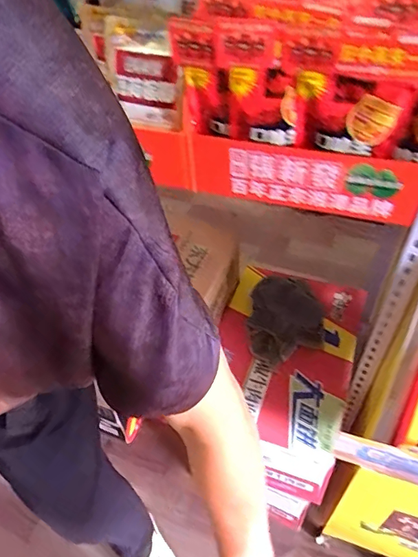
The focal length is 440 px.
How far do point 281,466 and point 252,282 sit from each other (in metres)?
0.428

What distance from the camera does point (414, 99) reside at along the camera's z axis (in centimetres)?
46.4

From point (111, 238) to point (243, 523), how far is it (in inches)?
12.94

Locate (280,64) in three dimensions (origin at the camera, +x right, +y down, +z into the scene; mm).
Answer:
(79, -235, 481)

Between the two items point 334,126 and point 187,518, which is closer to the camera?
point 334,126

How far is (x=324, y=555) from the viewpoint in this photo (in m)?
1.073

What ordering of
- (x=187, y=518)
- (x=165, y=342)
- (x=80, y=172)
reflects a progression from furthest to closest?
(x=187, y=518), (x=165, y=342), (x=80, y=172)

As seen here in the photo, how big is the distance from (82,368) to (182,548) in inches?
38.75

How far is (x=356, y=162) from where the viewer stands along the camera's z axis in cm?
53.3

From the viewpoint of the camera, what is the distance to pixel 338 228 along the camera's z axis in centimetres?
188.5

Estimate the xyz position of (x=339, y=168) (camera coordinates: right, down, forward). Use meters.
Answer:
(0.162, -0.136, 0.542)

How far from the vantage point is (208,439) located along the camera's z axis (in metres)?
0.350

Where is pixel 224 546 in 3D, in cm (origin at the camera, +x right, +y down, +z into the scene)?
(1.5, 26.7, 43.7)

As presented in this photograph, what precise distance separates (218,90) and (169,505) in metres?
1.031

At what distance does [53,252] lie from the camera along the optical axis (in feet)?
0.712

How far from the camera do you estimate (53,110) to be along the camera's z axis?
183mm

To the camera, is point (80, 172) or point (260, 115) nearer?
point (80, 172)

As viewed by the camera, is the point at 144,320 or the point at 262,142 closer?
the point at 144,320

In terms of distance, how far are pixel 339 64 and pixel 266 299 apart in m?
0.620

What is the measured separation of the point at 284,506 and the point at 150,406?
845 millimetres

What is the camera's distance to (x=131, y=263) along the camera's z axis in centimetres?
24.6

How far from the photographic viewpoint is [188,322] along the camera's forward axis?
0.971 ft

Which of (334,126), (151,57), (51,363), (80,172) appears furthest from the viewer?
(151,57)
